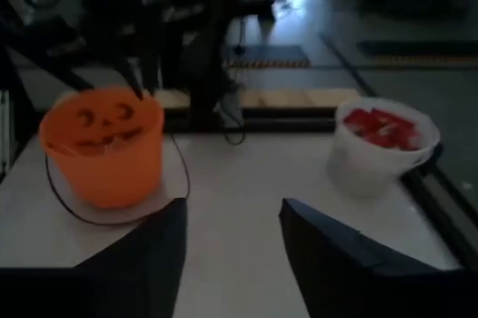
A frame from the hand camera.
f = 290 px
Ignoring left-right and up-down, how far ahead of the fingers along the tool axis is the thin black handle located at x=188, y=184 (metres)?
0.354 metres
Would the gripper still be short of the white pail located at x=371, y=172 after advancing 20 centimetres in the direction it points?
Yes
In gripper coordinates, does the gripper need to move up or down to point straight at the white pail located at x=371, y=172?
Down
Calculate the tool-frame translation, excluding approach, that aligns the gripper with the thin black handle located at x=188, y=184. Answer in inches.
Left by 1.8 inches; down by 6.1 inches
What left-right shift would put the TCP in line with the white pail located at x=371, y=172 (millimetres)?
Right by 237 millimetres
